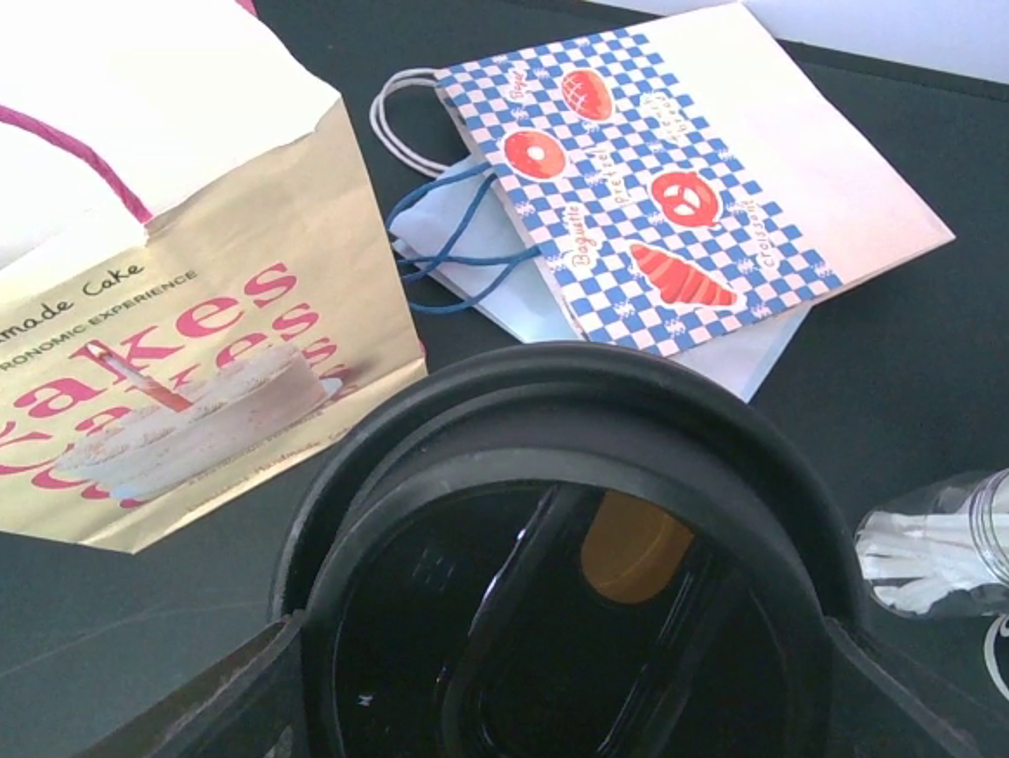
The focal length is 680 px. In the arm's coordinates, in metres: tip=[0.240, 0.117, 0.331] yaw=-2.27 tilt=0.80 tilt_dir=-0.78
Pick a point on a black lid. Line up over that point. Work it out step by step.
Black lid: at (567, 644)
Spot straight below the gripper: (562, 654)
Gap right in the picture ~ 0.000 m
Gap up in the picture ~ 0.001 m
Picture right, in the arm's axes = (cos(yaw), sin(yaw)) = (cos(-2.27), sin(-2.27)) = (-0.644, -0.765)
Picture up, in the arm's axes = (-sin(yaw), cos(yaw)) = (0.765, -0.644)
Move = gap right * picture right + gap up * picture up = 0.000 * (-0.644, -0.765) + 0.001 * (0.765, -0.644) = (0.001, -0.001) m
New position = tip + move = (0.240, 0.117) + (0.001, -0.001) = (0.241, 0.116) m
Distance to move = sqrt(0.001**2 + (-0.001)**2) = 0.001 m
Lined up already (within 0.02 m)? 0.001 < 0.02, so yes
